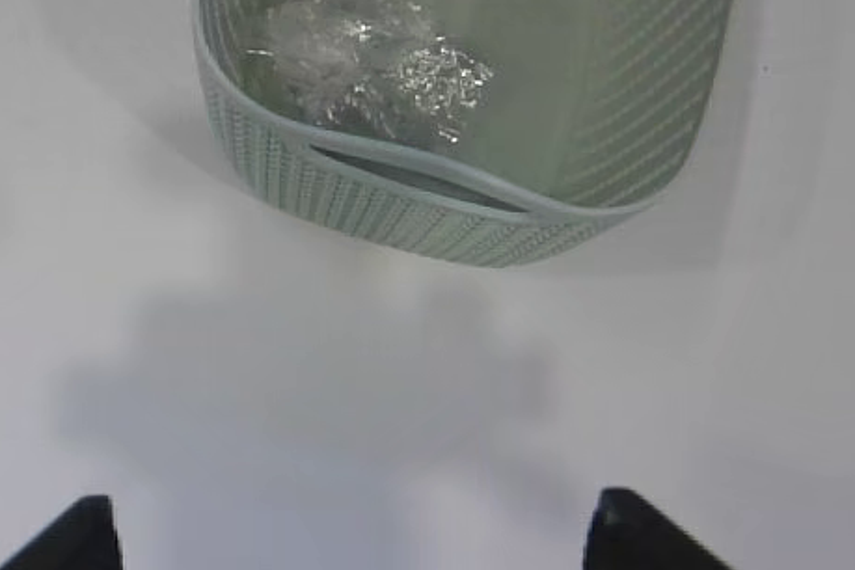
How should I move, left or right, to get my gripper in line with the basket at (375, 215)?
Answer: right
How far left or right, up or down, and forward or back must the fingertips move to reach the plastic sheet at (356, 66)? (in centimetres) A rough figure will do.
Answer: 1 centimeter right, 2 centimeters up and 23 centimeters forward
How far forward, along the gripper's axis, is the basket from the tips of the jaws? (in centimetres) A rough figure will do.
Answer: 18 centimeters
